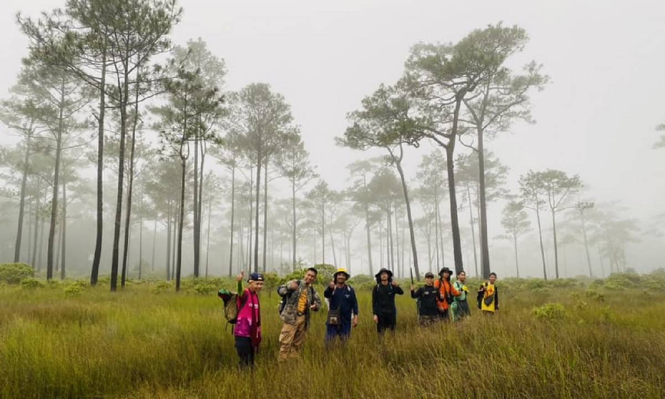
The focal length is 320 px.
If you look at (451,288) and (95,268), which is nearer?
(451,288)

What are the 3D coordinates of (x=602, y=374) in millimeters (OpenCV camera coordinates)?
(2832, 1833, 3352)

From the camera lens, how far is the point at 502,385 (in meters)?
3.14

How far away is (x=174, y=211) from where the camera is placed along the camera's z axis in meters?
30.3

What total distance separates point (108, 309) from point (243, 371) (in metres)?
6.16

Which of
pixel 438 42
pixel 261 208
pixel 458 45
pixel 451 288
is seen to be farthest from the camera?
pixel 261 208

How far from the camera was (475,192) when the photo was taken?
35.1 meters

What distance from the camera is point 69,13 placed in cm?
1288

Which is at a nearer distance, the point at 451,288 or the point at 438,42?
the point at 451,288

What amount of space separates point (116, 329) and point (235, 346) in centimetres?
310

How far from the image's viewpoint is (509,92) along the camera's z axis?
2052 centimetres

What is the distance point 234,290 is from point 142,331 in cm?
885

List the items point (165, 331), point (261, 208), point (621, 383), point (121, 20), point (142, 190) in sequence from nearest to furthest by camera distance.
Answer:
point (621, 383) < point (165, 331) < point (121, 20) < point (142, 190) < point (261, 208)

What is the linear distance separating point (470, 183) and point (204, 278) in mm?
29336

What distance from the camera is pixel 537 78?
63.5ft

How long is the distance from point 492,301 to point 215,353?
714 cm

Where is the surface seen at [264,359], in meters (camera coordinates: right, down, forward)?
(-1.14, 2.69, 5.37)

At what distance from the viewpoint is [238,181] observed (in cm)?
4200

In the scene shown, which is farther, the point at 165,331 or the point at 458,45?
the point at 458,45

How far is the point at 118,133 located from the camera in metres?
21.0

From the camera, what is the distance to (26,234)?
51.1 meters

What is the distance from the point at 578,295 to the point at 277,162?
861 inches

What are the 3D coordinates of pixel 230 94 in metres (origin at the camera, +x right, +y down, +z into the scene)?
(-7.13, -7.36, 22.42)
